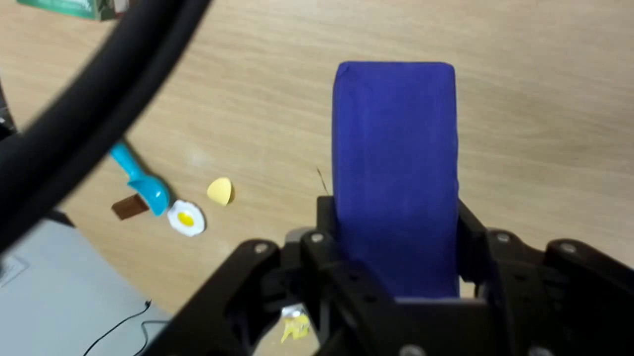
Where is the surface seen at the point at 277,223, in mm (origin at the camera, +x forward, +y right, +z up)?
(559, -65, -68)

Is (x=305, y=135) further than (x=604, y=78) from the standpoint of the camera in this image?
Yes

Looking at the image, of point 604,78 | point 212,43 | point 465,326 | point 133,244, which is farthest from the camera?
point 133,244

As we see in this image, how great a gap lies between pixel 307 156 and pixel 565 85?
293 mm

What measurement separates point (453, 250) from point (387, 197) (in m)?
0.033

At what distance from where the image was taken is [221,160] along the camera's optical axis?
1.735 feet

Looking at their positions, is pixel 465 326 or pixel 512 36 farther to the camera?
pixel 512 36

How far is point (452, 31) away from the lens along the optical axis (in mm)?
362

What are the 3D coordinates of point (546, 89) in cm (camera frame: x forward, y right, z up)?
(36.5, 22.8, 9.0)

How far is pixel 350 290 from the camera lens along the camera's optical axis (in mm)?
91

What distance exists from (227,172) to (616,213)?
0.492 m

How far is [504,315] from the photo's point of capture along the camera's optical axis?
82mm

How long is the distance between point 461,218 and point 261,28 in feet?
1.157

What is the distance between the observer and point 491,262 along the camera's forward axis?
106 millimetres

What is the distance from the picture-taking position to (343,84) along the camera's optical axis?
0.474 ft

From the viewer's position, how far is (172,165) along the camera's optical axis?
0.563 meters

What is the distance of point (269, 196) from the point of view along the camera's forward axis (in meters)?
0.537
